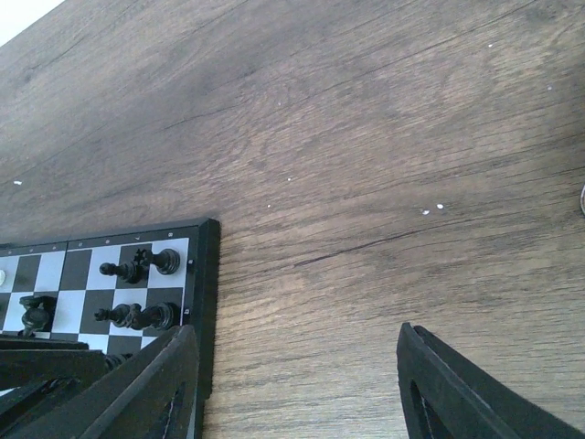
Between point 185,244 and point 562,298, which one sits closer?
point 562,298

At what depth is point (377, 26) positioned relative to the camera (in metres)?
0.238

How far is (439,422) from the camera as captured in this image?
8.0cm

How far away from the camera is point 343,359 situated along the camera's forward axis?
0.194 meters

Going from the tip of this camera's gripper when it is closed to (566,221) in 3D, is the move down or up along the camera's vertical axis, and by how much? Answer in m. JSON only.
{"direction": "up", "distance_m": 0.033}

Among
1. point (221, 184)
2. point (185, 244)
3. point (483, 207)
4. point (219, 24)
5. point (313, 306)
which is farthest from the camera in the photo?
point (219, 24)

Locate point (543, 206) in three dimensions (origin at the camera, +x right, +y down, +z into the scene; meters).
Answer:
(0.123, -0.006, 0.172)

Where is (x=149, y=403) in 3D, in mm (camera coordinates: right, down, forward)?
(-27, 35, 67)

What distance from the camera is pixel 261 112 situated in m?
0.262

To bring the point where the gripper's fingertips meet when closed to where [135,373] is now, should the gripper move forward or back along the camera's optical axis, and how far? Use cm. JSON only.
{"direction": "back", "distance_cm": 2.9}

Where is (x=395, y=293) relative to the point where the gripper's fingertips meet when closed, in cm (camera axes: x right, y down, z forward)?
(5.5, 0.5, 9.6)

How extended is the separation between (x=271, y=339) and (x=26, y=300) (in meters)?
0.203

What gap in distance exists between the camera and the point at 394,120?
0.216 m

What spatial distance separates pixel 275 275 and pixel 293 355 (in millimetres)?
48

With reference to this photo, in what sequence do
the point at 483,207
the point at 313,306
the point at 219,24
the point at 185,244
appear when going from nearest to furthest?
the point at 483,207, the point at 313,306, the point at 185,244, the point at 219,24

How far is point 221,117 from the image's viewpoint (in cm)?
27.8

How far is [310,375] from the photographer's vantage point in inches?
7.85

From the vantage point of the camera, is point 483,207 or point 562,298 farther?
point 483,207

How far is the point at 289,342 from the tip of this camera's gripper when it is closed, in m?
0.120

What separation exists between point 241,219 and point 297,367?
0.332 feet

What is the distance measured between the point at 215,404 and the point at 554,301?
0.634 ft

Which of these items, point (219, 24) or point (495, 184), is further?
point (219, 24)

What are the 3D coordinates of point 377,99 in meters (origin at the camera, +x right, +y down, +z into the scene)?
(0.055, -0.076, 0.225)

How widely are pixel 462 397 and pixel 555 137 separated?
17.2 centimetres

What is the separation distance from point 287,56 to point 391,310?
0.639ft

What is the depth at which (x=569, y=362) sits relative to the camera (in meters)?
0.154

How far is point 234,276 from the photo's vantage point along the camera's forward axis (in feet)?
0.776
